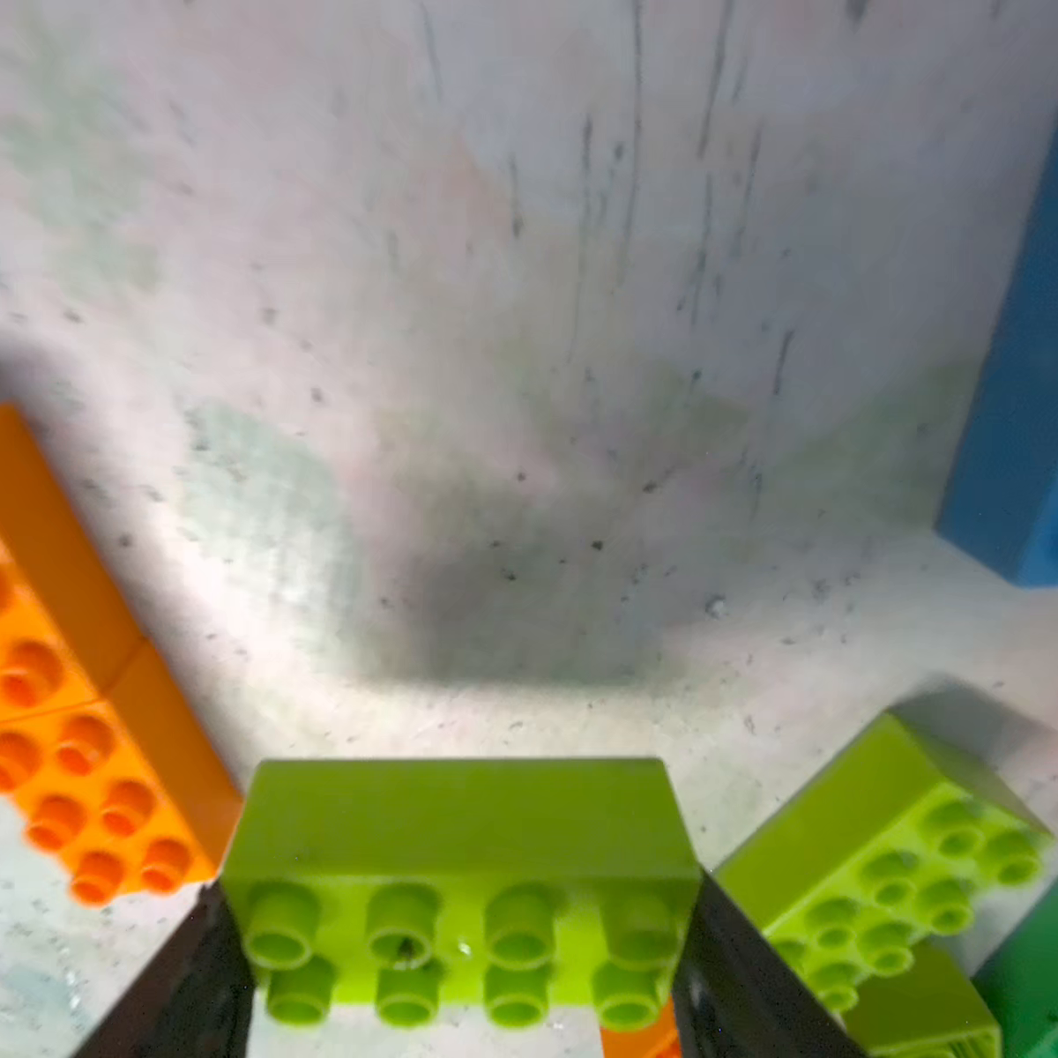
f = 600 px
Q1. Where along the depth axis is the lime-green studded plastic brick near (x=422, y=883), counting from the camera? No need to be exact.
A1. 8 centimeters

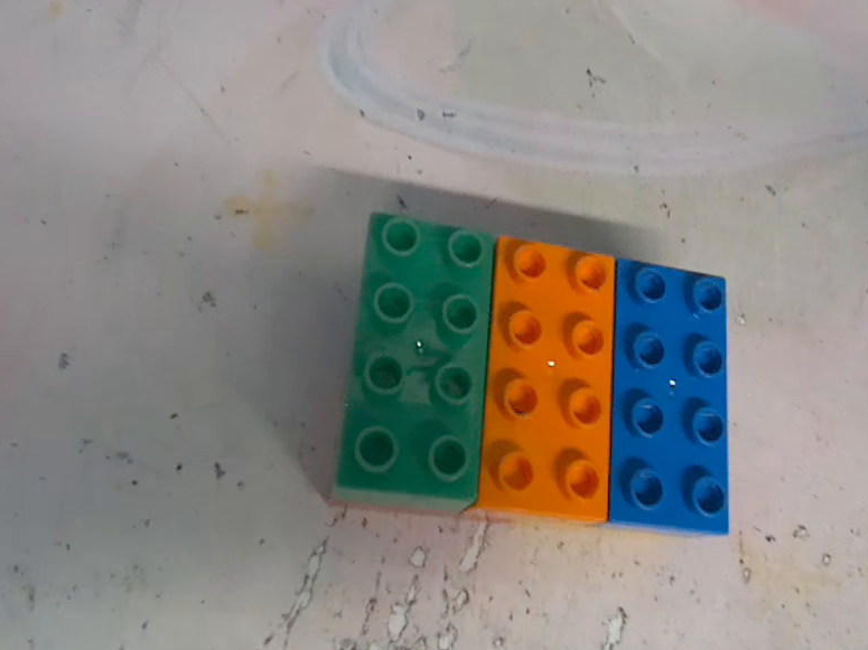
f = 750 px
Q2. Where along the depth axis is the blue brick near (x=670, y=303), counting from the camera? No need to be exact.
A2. 20 centimeters

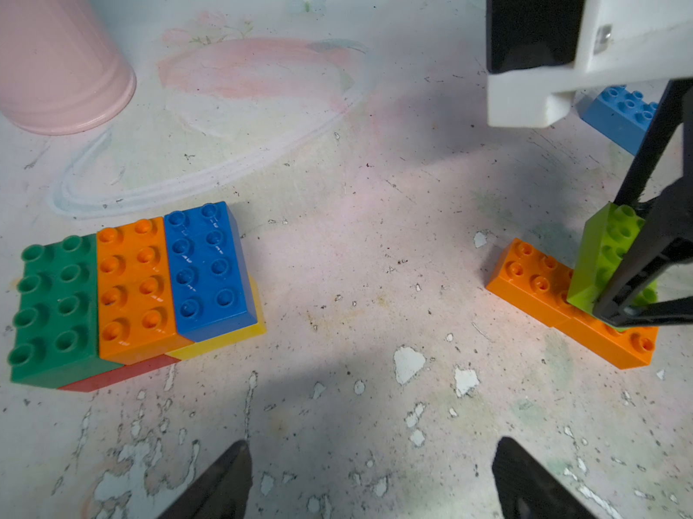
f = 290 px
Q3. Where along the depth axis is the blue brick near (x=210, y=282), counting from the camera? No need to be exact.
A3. 14 centimeters

